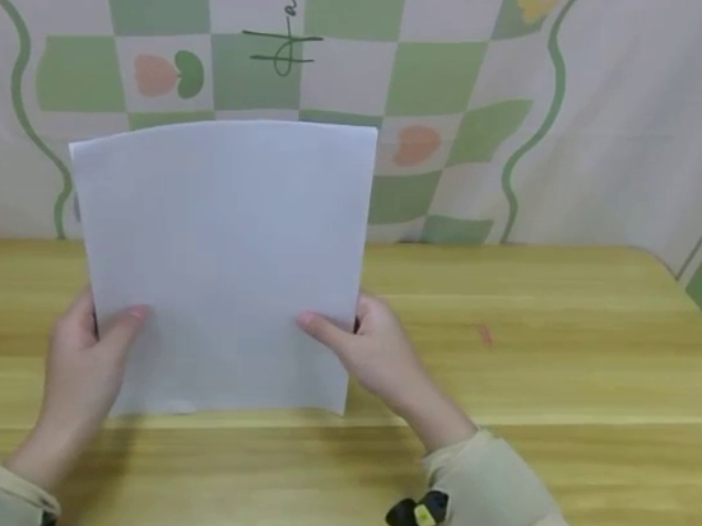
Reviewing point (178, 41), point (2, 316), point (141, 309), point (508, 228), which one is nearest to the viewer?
point (141, 309)

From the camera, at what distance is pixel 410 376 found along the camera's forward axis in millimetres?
458

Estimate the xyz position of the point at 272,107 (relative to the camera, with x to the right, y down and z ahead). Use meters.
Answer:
(-0.078, -0.172, 0.584)

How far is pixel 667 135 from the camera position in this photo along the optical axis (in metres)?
0.653

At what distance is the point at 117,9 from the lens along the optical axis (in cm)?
48.0

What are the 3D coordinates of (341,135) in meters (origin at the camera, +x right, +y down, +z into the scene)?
(-0.006, -0.094, 0.397)

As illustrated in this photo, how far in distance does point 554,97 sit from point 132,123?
1.400 ft

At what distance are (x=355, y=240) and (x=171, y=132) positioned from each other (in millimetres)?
163

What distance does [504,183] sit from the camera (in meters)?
0.708

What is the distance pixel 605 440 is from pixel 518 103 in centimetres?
35.7

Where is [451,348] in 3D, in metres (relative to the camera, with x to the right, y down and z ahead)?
(0.100, 0.094, 0.645)

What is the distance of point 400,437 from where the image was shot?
0.559 metres

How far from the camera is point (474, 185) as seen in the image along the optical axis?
706 millimetres

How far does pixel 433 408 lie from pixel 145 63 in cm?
40.5

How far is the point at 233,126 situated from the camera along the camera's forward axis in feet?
1.219

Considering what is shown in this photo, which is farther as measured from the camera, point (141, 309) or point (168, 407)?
point (168, 407)

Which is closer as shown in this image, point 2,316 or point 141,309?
point 141,309

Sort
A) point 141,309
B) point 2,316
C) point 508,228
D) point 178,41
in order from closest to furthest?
1. point 141,309
2. point 178,41
3. point 2,316
4. point 508,228

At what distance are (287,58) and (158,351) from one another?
1.022 feet

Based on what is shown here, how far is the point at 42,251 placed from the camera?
67.7 centimetres

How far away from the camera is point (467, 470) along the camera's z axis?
0.423 meters

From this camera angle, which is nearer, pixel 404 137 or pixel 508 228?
pixel 404 137

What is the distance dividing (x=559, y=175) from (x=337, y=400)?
0.379 m
